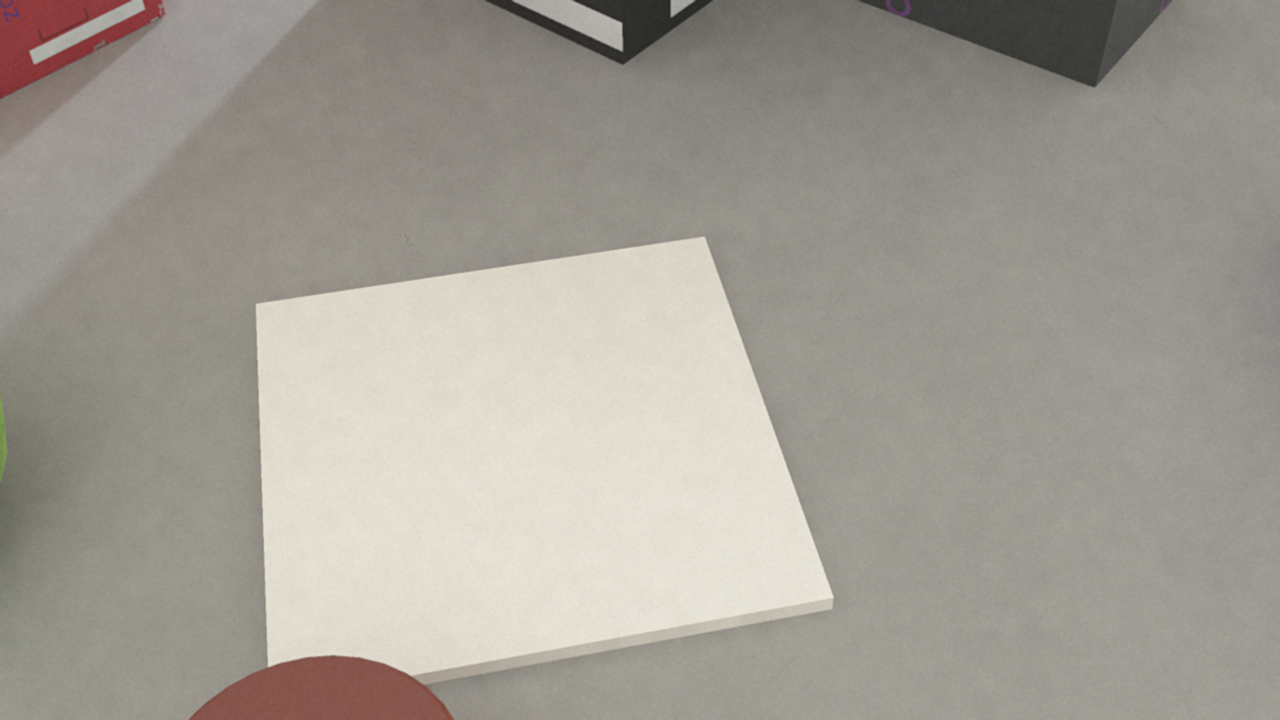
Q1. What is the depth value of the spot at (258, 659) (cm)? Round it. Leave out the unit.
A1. 28

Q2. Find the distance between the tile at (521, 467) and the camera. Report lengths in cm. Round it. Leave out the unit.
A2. 30

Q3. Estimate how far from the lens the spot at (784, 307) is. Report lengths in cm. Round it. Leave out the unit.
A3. 34

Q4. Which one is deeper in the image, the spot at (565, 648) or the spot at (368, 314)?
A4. spot at (368, 314)

